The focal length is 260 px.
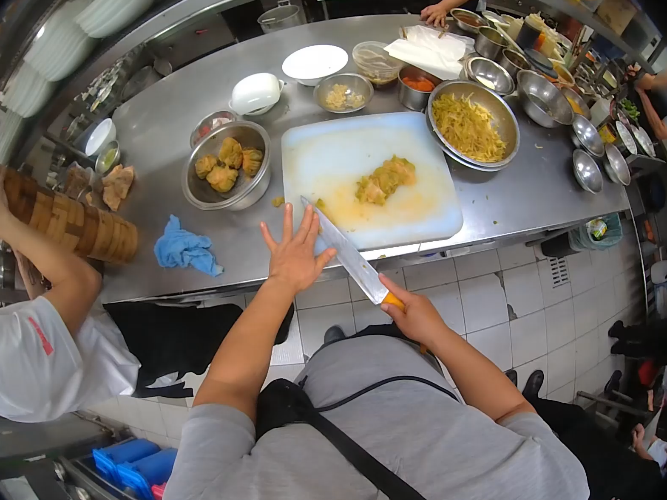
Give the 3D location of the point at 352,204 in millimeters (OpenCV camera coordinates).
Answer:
(42, -98, 563)

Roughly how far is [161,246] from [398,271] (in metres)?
1.158

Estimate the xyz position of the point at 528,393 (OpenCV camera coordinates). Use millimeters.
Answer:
(1257, 906, 1130)

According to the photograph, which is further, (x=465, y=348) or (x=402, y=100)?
(x=402, y=100)

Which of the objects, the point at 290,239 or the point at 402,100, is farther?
the point at 402,100

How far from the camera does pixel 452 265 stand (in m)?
1.393

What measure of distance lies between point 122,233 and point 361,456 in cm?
82.7

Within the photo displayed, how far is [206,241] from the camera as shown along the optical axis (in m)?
0.617

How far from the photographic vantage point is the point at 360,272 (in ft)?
1.745

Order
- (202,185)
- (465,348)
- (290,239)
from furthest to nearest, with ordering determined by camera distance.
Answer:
1. (202,185)
2. (290,239)
3. (465,348)

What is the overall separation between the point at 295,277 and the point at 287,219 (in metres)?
0.119

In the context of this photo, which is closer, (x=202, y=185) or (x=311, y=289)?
(x=202, y=185)

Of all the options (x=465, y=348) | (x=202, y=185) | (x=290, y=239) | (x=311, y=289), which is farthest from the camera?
(x=311, y=289)

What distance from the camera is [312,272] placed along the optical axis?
49.9 cm

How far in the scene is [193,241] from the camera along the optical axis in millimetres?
595

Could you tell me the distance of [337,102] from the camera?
0.657 meters

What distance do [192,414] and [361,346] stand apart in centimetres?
28.5

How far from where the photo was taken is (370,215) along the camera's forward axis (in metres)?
0.553

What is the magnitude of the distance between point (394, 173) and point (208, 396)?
0.540 m

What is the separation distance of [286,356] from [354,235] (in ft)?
3.651

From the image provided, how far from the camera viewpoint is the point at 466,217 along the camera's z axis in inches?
22.35

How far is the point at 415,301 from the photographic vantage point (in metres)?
0.455

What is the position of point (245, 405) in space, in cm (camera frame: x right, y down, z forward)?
(-12.3, 21.7, 30.5)
